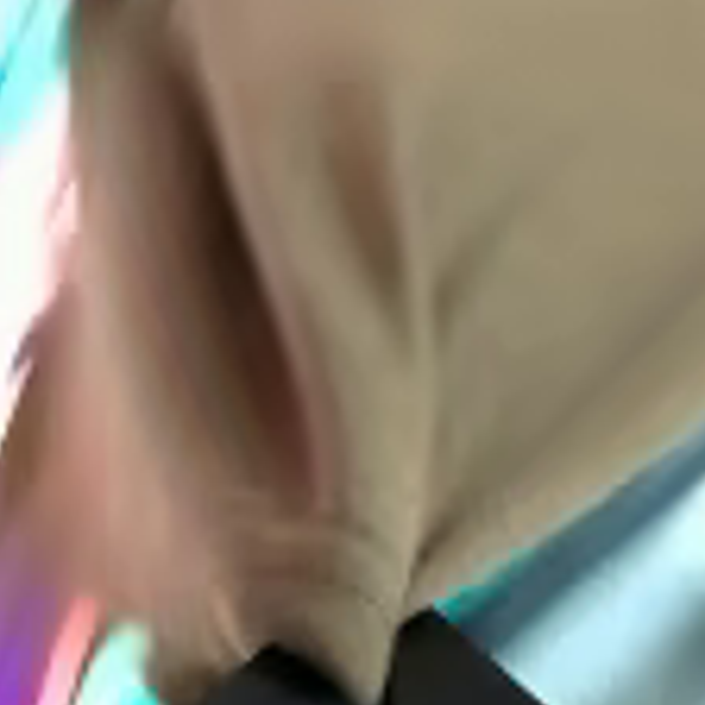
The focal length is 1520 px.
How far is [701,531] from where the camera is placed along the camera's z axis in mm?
655

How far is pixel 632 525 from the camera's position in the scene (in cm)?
63.2

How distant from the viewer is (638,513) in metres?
0.634

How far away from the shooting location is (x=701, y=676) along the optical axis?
2.144 ft

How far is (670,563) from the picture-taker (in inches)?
25.37

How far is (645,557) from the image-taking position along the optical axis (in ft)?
2.085

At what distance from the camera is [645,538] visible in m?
0.636
